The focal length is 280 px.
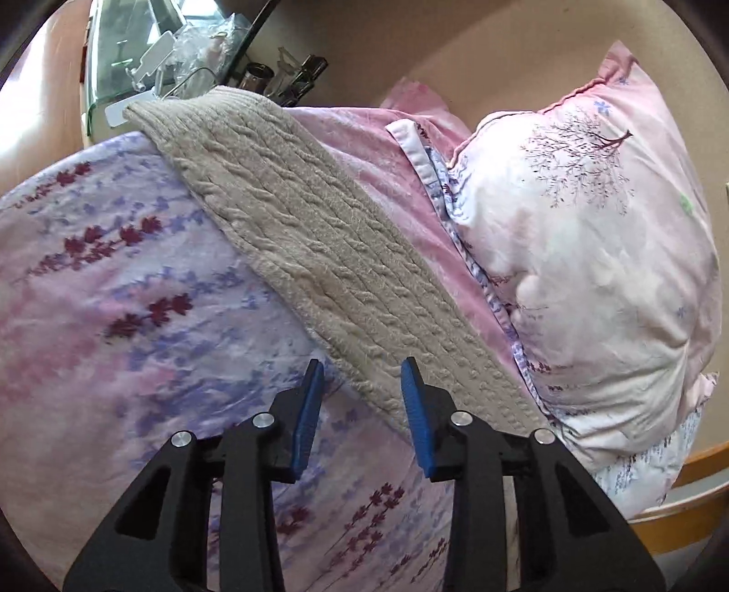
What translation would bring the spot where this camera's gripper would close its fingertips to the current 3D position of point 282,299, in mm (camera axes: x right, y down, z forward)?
(-39, -34, 2)

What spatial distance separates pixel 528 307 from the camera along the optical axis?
9.10 inches

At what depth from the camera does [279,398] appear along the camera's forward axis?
0.294ft

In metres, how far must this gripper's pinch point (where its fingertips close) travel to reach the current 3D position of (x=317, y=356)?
0.024

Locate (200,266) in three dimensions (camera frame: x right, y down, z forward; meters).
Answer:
(-0.072, -0.014, 0.109)

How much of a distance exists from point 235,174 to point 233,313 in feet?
0.238

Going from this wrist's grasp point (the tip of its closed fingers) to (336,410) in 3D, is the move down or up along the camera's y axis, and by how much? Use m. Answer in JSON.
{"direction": "down", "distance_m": 0.024}

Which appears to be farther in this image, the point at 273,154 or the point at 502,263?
the point at 502,263

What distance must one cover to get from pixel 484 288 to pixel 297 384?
217 millimetres

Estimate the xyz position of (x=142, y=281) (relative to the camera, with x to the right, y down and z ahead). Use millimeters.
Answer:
(-91, -6, 91)

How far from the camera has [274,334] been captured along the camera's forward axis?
0.413 ft

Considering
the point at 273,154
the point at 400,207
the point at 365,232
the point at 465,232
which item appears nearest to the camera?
the point at 273,154

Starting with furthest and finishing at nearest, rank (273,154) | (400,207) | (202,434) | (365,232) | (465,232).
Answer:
(465,232) > (400,207) > (365,232) > (273,154) > (202,434)

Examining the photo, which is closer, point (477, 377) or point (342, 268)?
point (342, 268)

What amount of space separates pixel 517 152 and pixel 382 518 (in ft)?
0.995

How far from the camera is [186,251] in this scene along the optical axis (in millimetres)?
106

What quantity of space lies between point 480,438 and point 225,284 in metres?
0.115

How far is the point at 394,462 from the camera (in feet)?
0.490

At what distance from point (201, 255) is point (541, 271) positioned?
0.247 m

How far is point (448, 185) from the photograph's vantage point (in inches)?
9.82

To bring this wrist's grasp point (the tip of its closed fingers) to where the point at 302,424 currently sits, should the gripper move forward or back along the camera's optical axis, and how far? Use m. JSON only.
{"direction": "back", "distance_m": 0.052}

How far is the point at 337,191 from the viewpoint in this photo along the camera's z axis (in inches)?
6.63

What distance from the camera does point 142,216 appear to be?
9.5 cm

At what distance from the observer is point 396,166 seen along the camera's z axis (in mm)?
227

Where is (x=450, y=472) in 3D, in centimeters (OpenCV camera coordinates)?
(2.4, 4.8, 6.4)

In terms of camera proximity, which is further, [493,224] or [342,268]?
[493,224]
